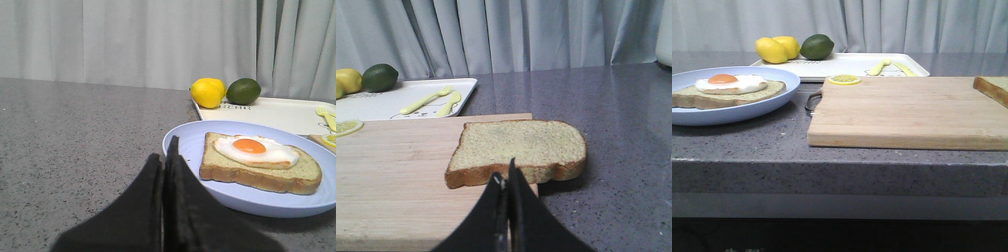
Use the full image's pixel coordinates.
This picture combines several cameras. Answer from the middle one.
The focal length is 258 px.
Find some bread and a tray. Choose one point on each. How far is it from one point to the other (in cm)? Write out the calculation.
Bread: pixel (520, 149), depth ≈ 26.4 cm
Tray: pixel (368, 100), depth ≈ 58.9 cm
Gap across the image ≈ 33.0 cm
Depth gap = 58.9 − 26.4 = 32.5 cm
Total distance = √(gap across the image² + depth gap²) = √(33.0² + 32.5²) = 46.3 cm
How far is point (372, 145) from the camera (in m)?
0.345
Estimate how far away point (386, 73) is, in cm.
62.0
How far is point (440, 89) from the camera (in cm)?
63.1
